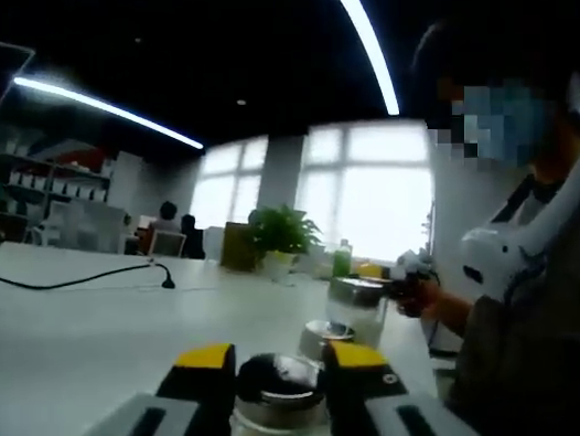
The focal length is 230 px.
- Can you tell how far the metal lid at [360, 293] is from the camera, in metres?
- 0.235 metres
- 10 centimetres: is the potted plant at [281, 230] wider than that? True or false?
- true
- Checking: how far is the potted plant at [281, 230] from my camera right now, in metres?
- 1.132 metres
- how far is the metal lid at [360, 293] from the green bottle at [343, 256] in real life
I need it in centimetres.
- 58.1 centimetres
